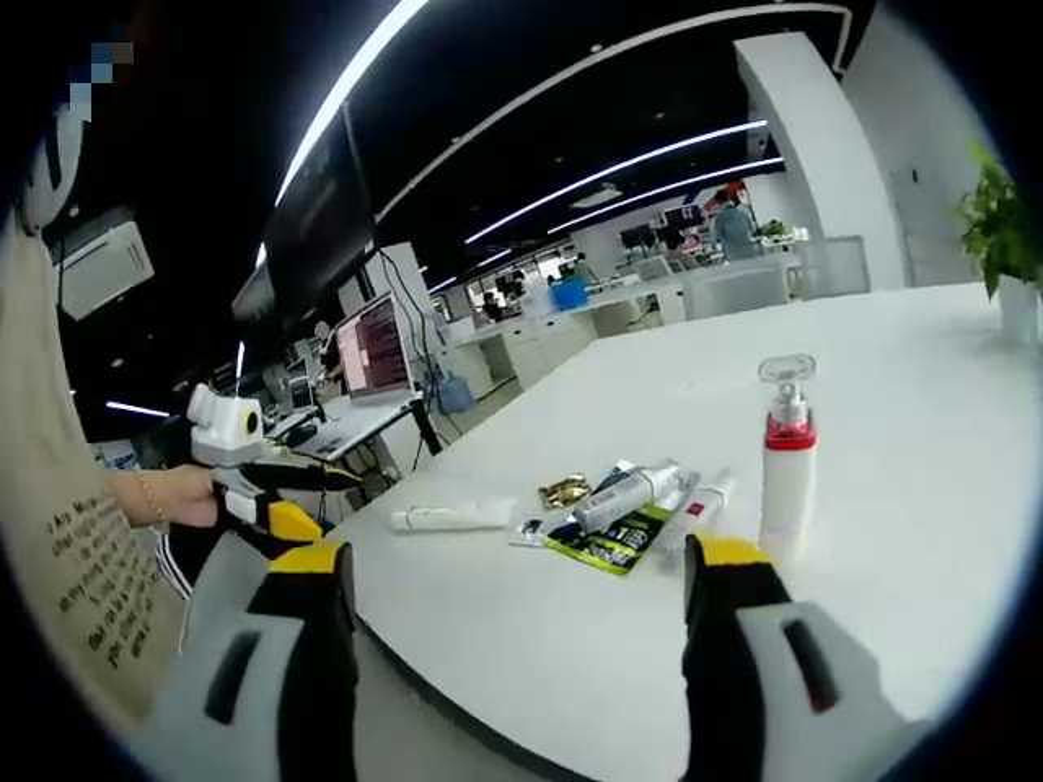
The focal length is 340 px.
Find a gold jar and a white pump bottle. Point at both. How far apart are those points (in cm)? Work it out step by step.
Gold jar: pixel (567, 491), depth ≈ 42.6 cm
White pump bottle: pixel (789, 456), depth ≈ 15.5 cm
Gap across the image ≈ 13.3 cm
Depth gap = 42.6 − 15.5 = 27.1 cm
Distance = √(gap across the image² + depth gap²) = √(13.3² + 27.1²) = 30.2 cm
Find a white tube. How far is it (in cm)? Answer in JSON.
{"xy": [453, 518], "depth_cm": 42.7}
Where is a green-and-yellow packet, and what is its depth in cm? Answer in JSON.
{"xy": [620, 540], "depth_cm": 30.3}
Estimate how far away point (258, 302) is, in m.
1.18
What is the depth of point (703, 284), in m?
1.11
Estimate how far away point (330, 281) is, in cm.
62.2
